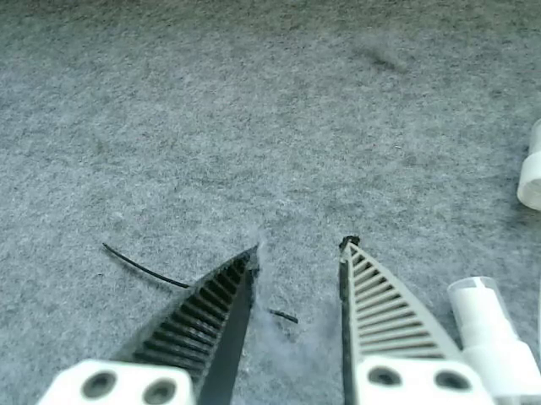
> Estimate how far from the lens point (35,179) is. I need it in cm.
Point (35,179) sits about 23.6 centimetres away.
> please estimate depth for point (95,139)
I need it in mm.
Around 245 millimetres.
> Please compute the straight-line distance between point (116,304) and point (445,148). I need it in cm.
About 17.8 centimetres.
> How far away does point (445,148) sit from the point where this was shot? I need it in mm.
It's about 193 millimetres away.
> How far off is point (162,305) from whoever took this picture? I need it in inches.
Looks like 7.0 inches.
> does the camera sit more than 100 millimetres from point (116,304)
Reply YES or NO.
YES
